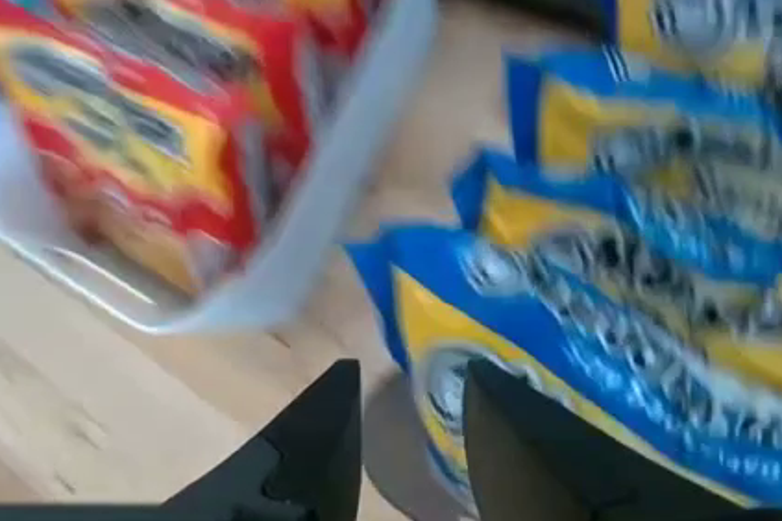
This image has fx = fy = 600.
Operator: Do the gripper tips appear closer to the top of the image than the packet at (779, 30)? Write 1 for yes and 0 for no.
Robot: 0.
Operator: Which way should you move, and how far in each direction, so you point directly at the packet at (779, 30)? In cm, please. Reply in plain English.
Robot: To point right at the packet at (779, 30), I need to shift 9.0 centimetres to the right and 6.2 centimetres up.
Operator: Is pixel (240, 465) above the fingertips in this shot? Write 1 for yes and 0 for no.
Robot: 0.
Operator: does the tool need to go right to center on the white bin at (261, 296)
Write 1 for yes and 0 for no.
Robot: 0
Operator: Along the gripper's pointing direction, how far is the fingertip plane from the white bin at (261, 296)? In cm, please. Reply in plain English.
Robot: Depth-wise, along the approach, the white bin at (261, 296) lies in front of the fingers by 12.8 centimetres.
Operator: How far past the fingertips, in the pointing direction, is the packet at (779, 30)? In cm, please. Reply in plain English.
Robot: The gripper's remaining advance to be level with the packet at (779, 30) is 5.7 centimetres.
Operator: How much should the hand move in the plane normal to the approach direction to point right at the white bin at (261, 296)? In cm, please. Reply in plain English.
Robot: The alignment correction needed for the white bin at (261, 296) in the end effector's frame is 4.9 centimetres to the left and 3.4 centimetres down.
